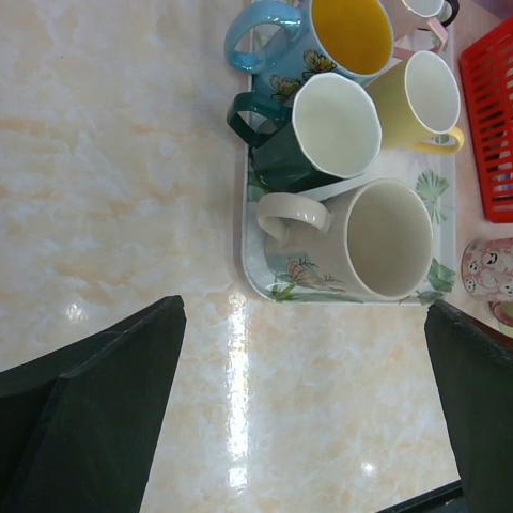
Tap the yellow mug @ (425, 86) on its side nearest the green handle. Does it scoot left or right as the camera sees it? right
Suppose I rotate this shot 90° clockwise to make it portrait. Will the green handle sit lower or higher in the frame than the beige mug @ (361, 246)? higher
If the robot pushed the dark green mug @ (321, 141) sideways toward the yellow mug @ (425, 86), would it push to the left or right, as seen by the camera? right
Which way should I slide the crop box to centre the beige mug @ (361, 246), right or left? right
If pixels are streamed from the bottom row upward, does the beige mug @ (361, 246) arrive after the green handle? no
